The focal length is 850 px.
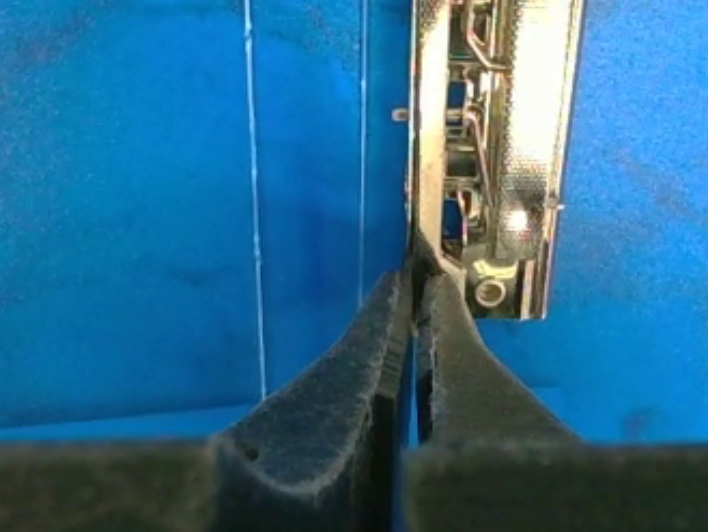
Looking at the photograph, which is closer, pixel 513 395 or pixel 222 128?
pixel 513 395

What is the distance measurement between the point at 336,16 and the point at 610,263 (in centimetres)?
7.0

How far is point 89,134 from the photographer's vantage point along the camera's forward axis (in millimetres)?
142

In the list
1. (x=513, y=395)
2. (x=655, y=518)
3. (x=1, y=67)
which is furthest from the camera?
(x=1, y=67)

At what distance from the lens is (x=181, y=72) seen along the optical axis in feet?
0.450

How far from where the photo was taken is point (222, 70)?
0.137 metres

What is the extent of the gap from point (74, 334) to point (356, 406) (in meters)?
0.086

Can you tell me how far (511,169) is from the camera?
0.140m

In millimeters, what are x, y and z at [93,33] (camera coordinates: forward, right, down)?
(134, -40, -36)

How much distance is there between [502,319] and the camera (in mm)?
163

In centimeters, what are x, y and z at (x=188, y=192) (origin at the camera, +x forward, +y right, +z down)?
(14.8, -2.8, -1.3)

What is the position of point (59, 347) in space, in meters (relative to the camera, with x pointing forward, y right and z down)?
(0.161, -0.053, 0.014)

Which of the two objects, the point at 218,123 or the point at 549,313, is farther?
the point at 549,313

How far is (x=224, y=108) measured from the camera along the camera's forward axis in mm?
140

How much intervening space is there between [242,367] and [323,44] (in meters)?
0.064

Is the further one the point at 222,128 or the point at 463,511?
the point at 222,128

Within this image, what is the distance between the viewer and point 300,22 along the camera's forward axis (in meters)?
0.134

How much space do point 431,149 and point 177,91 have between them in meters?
0.042

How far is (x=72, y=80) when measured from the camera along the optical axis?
13.7 centimetres

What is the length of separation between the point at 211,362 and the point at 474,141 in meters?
0.065

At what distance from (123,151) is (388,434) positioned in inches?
3.15

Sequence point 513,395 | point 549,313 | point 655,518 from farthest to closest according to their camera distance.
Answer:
point 549,313 → point 513,395 → point 655,518

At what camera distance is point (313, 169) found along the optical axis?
146mm
